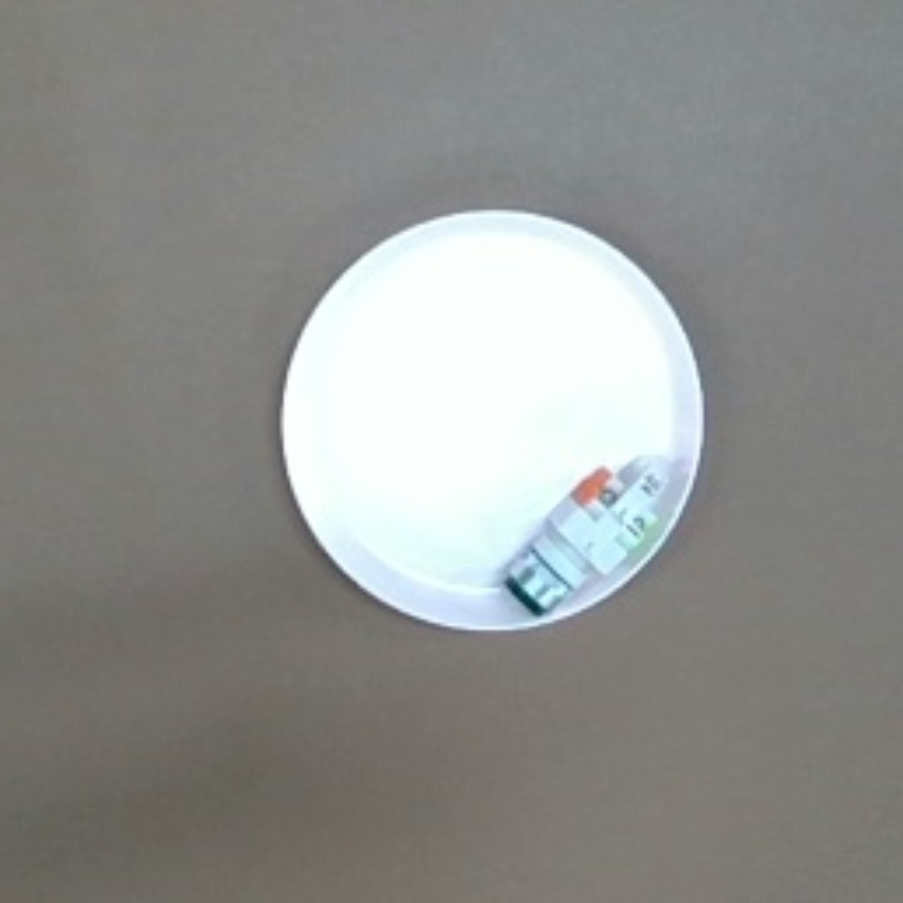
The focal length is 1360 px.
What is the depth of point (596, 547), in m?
0.59
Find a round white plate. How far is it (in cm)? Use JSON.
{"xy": [491, 362], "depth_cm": 60.9}
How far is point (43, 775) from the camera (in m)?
0.64
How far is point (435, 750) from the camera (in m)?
0.64
